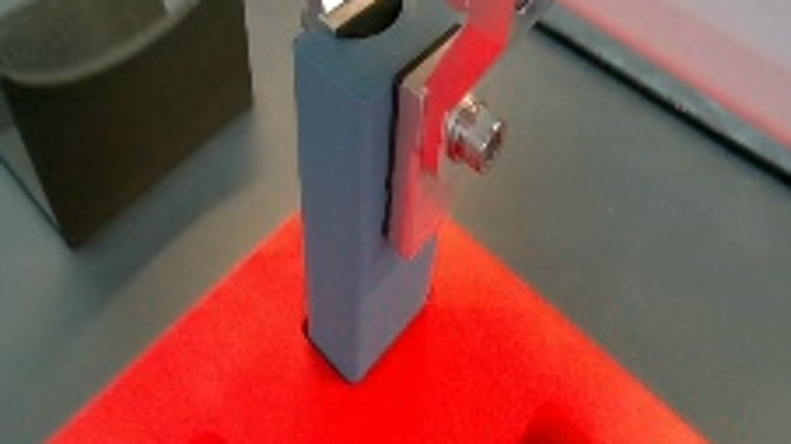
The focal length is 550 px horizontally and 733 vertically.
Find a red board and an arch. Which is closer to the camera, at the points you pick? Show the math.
Red board: pixel (124, 410), depth: about 17.0 cm
Arch: pixel (68, 78), depth: about 22.8 cm
Compare the depths: 17.0 < 22.8
Closer: red board
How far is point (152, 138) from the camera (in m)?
0.27
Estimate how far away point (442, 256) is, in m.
0.20
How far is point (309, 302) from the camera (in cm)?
17.5
